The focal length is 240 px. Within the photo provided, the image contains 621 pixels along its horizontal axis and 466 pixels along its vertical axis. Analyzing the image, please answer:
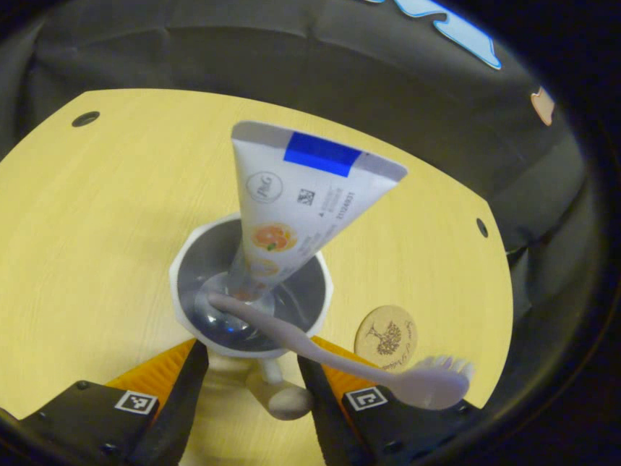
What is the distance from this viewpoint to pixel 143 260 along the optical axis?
0.169 meters

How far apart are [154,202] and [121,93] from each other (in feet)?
1.218

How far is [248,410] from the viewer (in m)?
0.141

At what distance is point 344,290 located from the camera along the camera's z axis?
0.798 feet

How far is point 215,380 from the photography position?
148 millimetres

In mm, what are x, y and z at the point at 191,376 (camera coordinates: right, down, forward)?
(-54, 84, 84)

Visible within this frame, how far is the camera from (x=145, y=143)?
235mm

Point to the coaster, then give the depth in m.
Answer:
(386, 337), 0.232 m

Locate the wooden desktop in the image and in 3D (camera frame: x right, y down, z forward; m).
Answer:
(63,259), at (-0.236, 0.030, 0.126)

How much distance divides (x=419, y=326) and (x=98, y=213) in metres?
0.419

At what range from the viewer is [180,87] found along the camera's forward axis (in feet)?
1.129

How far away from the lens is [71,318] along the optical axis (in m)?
0.107

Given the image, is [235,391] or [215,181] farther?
[215,181]

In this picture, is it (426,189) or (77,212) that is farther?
(426,189)

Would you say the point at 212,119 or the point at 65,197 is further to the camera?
the point at 212,119

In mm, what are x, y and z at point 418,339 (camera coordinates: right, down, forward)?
(153, 152, 251)

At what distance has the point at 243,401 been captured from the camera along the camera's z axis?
145mm

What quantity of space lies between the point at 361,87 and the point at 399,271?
0.375m

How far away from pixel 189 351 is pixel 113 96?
1.766 ft
